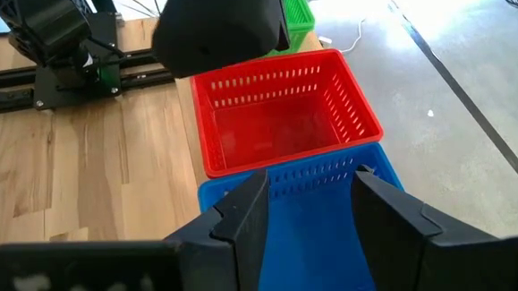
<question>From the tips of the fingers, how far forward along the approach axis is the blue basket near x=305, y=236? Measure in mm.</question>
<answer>119 millimetres or so.</answer>
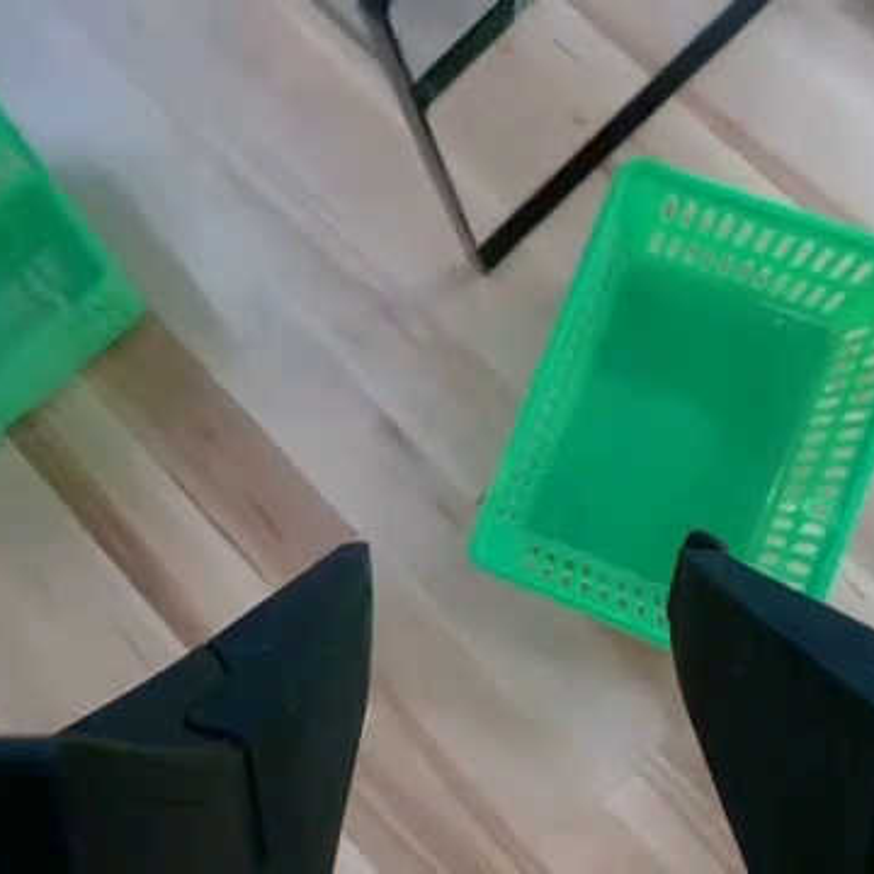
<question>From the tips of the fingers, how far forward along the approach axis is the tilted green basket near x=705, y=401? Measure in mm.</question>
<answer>208 millimetres or so.</answer>
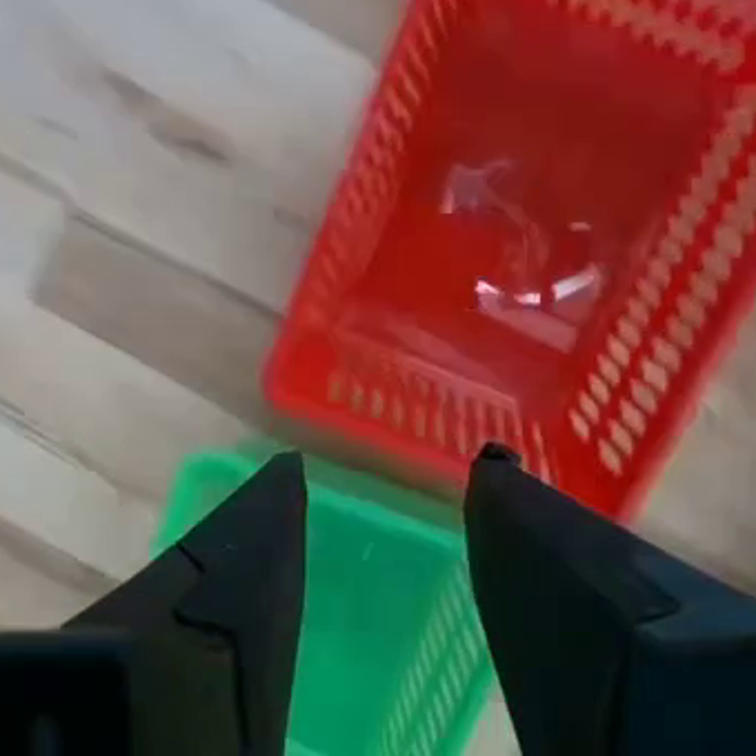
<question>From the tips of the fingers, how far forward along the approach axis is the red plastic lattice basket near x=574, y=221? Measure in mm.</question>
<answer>144 millimetres or so.</answer>
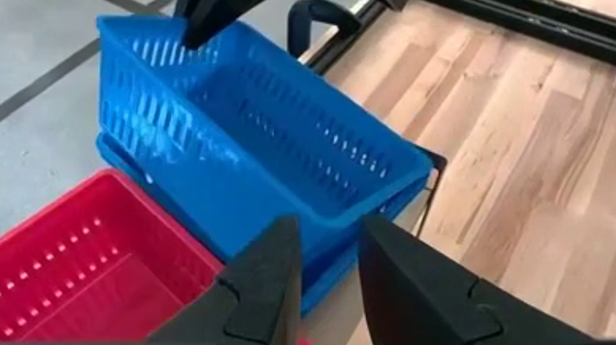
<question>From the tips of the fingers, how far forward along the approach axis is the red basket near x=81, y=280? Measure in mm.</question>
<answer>142 millimetres or so.</answer>
